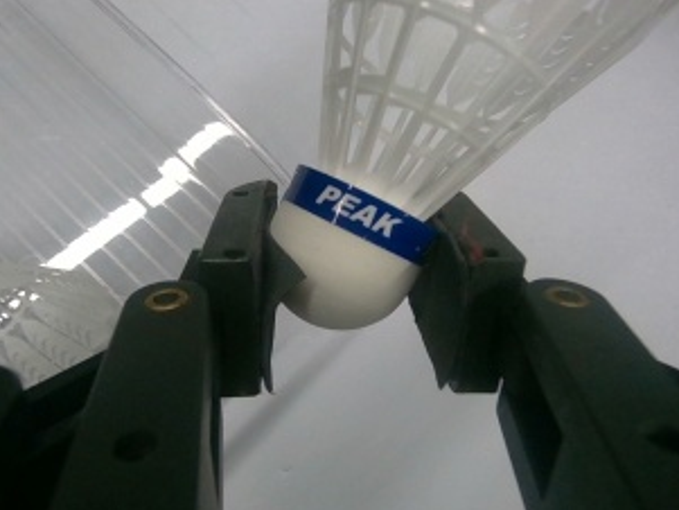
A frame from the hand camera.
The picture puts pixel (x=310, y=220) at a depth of 4 inches.
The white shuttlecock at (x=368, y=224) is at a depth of 4 inches.
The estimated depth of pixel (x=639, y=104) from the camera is 10 inches.
